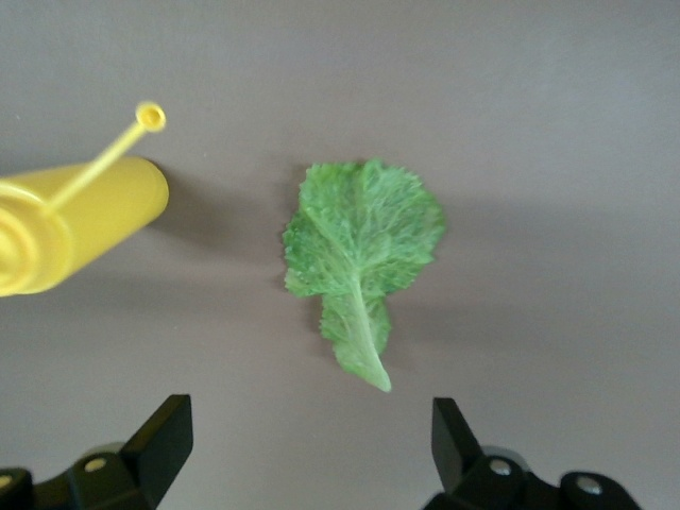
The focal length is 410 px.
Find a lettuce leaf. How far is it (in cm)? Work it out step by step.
Pixel: (367, 227)
Edges: (328, 338), (386, 166)
Apparent size = √((386 − 328)² + (338 − 166)²) = 182 px
Actual size ≈ 13.6 cm
Distance = focal length × actual size ÷ apparent size = 410 × 13.6 ÷ 182 = 30.6 cm
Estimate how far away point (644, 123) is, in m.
0.304
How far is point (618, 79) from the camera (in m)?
0.293
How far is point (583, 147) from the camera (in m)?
0.307
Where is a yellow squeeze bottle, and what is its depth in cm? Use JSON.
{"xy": [65, 215], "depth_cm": 16.4}
